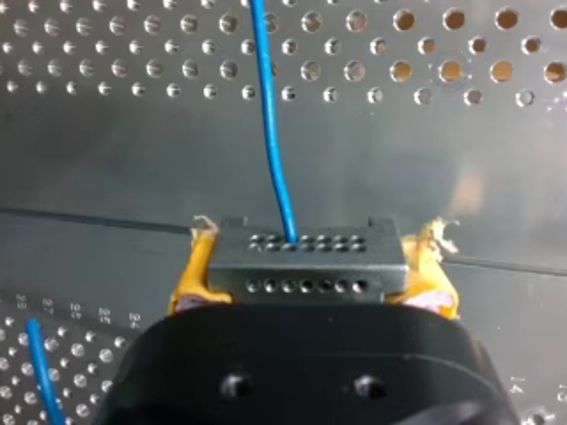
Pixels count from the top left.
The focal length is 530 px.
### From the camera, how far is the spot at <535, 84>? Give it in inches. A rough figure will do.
Approximately 8 inches.

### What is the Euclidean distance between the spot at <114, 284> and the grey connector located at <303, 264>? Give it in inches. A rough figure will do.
Approximately 9 inches.

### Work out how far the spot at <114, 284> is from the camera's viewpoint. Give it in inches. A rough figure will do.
Approximately 12 inches.

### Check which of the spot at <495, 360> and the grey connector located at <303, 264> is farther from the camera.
The spot at <495, 360>.

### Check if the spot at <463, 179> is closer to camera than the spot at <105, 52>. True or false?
True.

